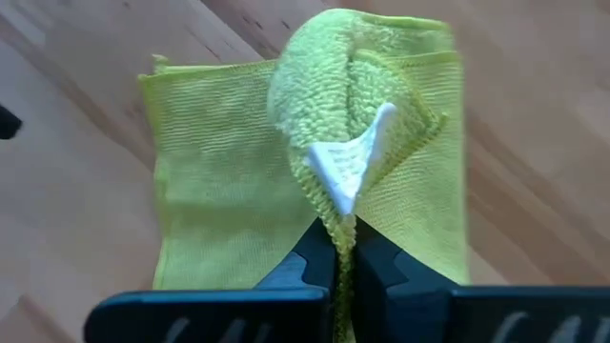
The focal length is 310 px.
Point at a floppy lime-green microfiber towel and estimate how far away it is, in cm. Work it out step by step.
Location: (240, 115)
Opposite edges: (156, 186), (463, 166)
Size in the image = √((463 - 156)² + (186 - 166)²) = 308 px
Physical size ≈ 17.9 cm
Distance from the camera = focal length · physical size / size in the image = 310 · 17.9 / 308 = 18.0 cm
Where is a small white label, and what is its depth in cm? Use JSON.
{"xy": [341, 161], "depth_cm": 9.0}
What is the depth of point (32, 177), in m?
0.202
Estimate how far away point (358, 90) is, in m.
0.107
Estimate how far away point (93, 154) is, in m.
0.196
